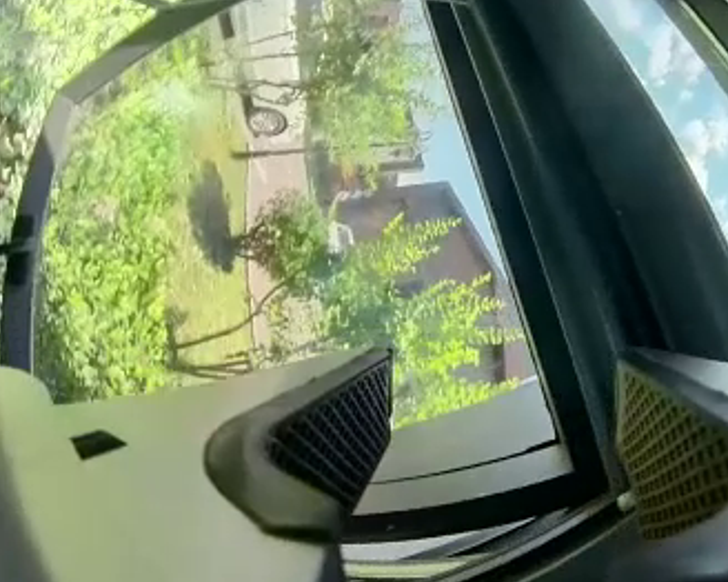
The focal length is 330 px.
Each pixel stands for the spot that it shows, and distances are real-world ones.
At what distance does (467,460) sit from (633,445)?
159mm

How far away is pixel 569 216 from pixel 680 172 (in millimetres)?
67

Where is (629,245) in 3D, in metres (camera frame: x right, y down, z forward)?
(0.128, -0.015, 0.132)

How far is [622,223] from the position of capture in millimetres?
133

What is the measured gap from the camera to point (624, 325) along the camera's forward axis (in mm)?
136

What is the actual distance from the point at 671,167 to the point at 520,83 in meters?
0.11

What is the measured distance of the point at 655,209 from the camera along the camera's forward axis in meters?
0.12

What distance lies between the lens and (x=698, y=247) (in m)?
0.11

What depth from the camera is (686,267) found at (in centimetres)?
11.1

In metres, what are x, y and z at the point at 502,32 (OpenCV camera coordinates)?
(0.084, -0.176, 0.172)

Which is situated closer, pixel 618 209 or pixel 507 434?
pixel 618 209

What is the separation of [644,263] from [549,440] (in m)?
0.14

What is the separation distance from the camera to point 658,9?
0.35 m

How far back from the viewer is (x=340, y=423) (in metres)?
0.10

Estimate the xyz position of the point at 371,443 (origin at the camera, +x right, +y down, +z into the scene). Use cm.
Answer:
(0.0, 5.1, 11.8)

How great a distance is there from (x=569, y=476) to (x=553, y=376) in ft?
0.20

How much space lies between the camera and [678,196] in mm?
112

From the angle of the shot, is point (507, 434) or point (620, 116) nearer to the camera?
point (620, 116)

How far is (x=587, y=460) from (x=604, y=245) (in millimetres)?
126

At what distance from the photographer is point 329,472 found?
3.95 inches
